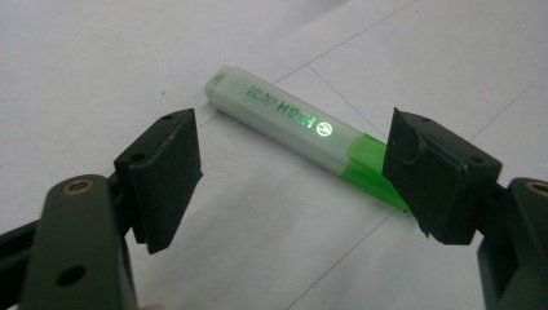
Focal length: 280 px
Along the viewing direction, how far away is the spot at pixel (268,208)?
13.4 cm
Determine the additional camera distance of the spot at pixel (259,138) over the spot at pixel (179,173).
5.9 cm
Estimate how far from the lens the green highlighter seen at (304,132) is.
13.7 cm
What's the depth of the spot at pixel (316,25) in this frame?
19.0 cm
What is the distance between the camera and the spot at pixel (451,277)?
12.2 cm
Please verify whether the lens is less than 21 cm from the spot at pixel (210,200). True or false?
True
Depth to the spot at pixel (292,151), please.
14.7 cm
